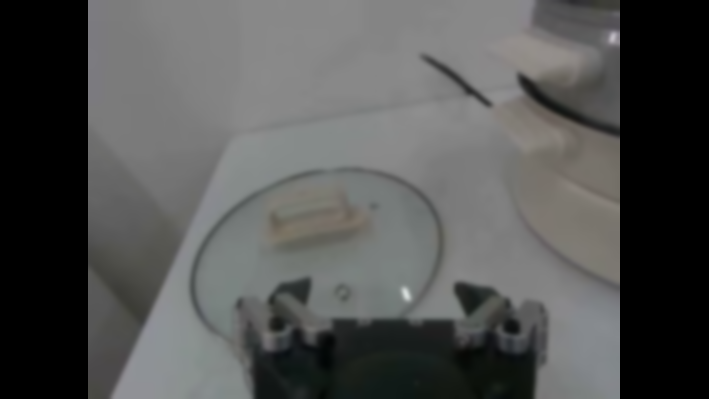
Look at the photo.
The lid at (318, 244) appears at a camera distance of 0.399 metres.
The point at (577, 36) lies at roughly 0.238 metres from the camera.
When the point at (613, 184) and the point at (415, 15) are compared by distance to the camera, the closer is the point at (613, 184).
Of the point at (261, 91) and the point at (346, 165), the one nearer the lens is the point at (346, 165).
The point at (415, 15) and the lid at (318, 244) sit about 0.407 metres from each other.
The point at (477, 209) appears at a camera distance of 0.410 metres.
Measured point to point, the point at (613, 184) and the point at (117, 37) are 0.668 metres apart.
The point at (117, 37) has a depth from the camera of 0.549 metres.
